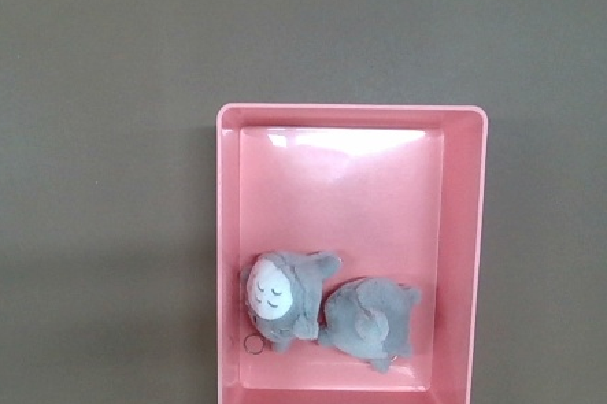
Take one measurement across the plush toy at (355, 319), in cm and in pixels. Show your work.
Physical span ≈ 8.7 cm
Edges: (324, 313), (409, 330)
Apparent span = √((409 − 324)² + (330 − 313)²) = 87 px
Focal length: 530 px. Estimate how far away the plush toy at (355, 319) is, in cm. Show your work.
Distance from the camera = focal length × physical span ÷ apparent span = 530 × 8.7 ÷ 87 = 53.0 cm
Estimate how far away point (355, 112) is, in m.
0.49
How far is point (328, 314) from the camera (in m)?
0.56
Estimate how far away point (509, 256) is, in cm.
58.3
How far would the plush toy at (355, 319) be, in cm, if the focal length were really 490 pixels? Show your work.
Distance from the camera = focal length × physical span ÷ apparent span = 490 × 8.7 ÷ 87 = 49.0 cm
